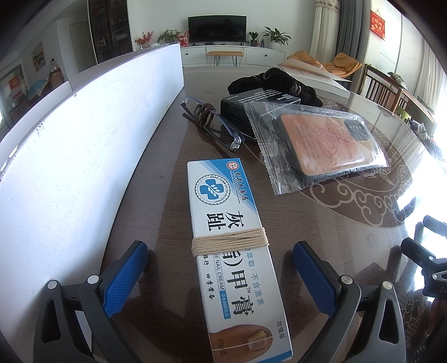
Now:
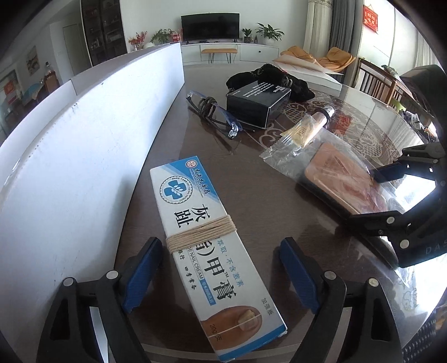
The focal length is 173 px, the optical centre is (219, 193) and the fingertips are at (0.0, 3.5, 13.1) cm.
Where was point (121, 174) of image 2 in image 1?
[110, 181]
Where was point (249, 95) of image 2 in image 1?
[246, 101]
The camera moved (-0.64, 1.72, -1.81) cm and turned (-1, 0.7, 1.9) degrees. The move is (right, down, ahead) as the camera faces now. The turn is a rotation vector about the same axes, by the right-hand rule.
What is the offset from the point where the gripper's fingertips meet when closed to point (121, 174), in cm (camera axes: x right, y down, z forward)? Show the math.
In image 1: (110, 181)
Lens distortion: too large to triangulate
Depth ~ 12.7 cm
Right of the camera ~ -8.1 cm
Down from the camera ~ -1.6 cm
From the fingertips = (right, down, depth) - fingertips = (-8.1, -1.6, 12.7) - (0.0, 3.5, 13.1) = (-8.1, -5.1, -0.4) cm
Between the fingers? no
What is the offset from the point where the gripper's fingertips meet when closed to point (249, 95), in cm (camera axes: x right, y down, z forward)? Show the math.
In image 1: (246, 101)
Lens distortion: too large to triangulate
Depth ~ 19.0 cm
Right of the camera ~ 3.7 cm
Down from the camera ~ -12.4 cm
From the fingertips = (right, down, depth) - fingertips = (3.7, -12.4, 19.0) - (0.0, 3.5, 13.1) = (3.7, -15.9, 5.9) cm
Between the fingers? no
